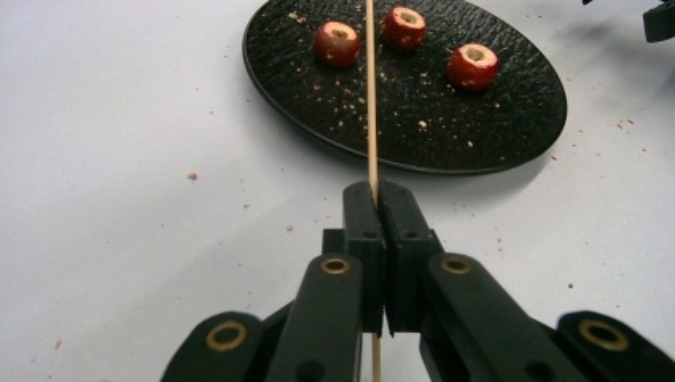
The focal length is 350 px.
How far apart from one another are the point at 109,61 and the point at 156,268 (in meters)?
0.152

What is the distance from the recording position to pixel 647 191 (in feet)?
0.679

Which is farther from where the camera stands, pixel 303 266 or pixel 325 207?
pixel 325 207

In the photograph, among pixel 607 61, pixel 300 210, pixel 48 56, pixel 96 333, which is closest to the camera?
pixel 96 333

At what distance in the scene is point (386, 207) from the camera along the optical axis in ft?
0.299

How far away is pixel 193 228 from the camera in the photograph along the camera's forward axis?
155 mm

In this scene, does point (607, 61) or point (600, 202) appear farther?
point (607, 61)

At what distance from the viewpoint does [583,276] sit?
0.544 feet

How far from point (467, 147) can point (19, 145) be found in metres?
0.228

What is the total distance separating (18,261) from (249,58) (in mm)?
143

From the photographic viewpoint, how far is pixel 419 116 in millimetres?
206

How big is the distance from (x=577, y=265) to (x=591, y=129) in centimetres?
12.0

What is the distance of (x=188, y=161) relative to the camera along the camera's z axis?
0.177m

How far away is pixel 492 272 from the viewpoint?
0.527 ft

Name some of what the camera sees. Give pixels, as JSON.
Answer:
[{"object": "thin wooden skewer", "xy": [370, 102]}]

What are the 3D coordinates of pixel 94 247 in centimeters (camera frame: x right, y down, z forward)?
(-10.2, 2.4, 14.4)

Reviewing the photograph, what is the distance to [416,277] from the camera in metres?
0.077

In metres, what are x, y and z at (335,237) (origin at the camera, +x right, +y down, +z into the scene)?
(-0.001, 0.012, 0.088)
